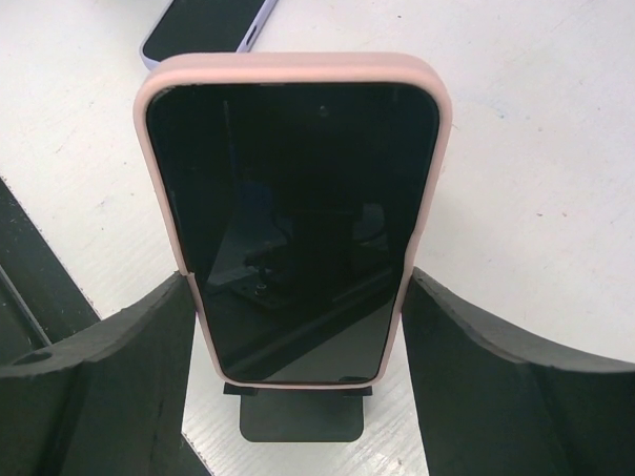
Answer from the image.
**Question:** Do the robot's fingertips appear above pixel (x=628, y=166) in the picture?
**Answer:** no

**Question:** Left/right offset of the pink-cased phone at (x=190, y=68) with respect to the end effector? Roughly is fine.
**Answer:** left: 1 inch

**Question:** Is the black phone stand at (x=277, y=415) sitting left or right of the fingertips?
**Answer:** left

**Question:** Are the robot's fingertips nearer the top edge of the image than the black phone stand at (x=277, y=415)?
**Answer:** yes

